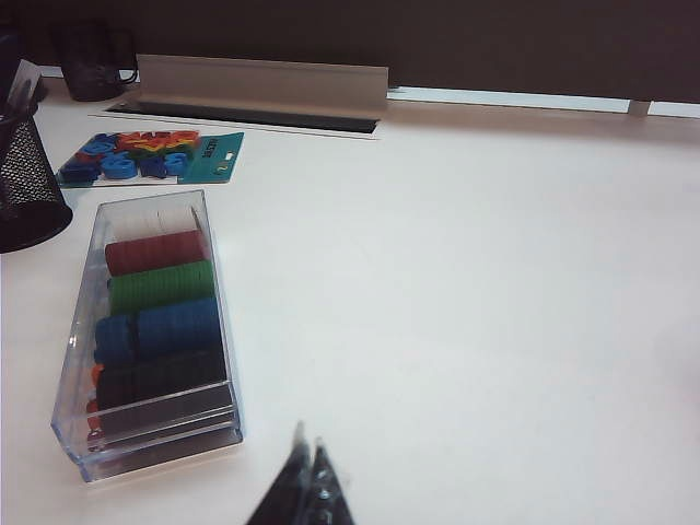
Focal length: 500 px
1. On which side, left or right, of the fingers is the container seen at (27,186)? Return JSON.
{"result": "left"}
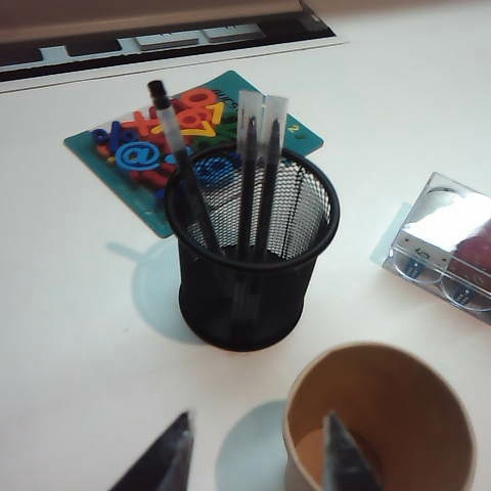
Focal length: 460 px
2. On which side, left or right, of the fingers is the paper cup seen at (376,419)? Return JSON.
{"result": "right"}
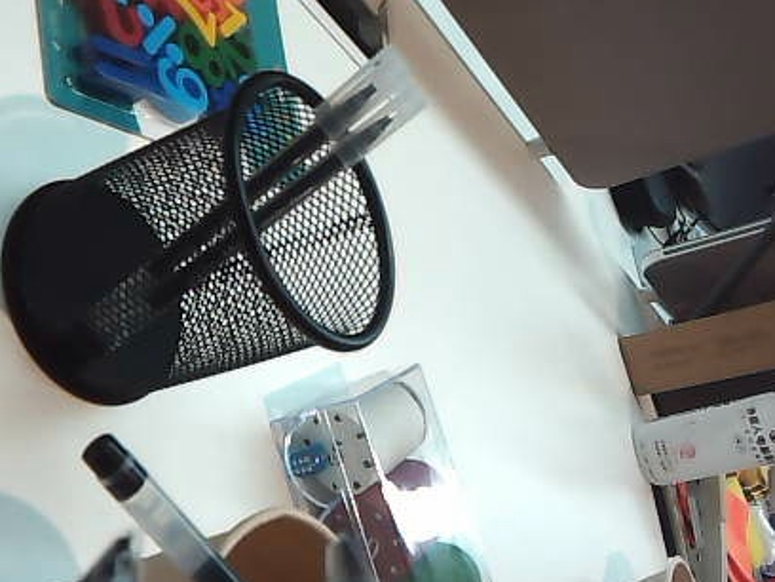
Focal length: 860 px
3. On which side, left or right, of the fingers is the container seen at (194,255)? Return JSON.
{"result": "left"}
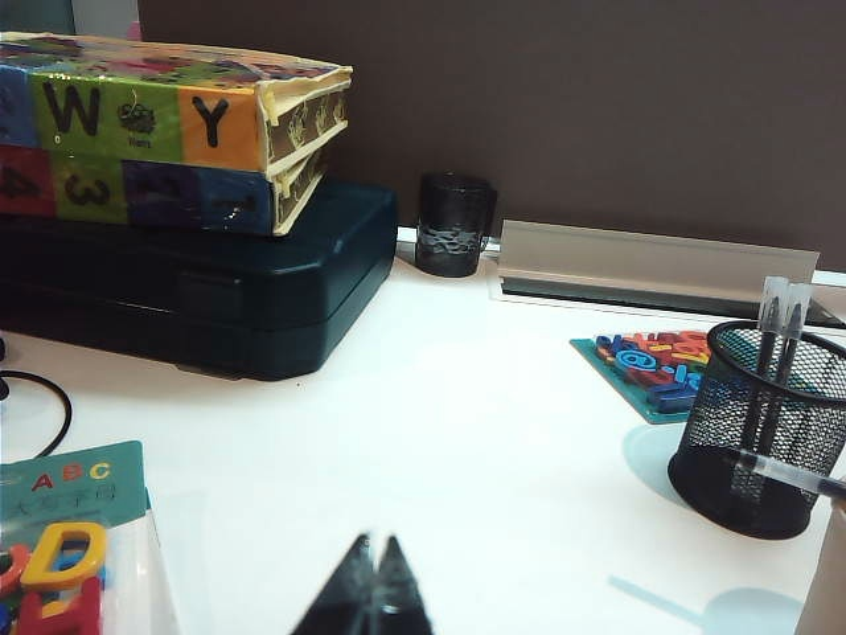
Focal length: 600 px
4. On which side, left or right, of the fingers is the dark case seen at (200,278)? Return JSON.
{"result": "left"}
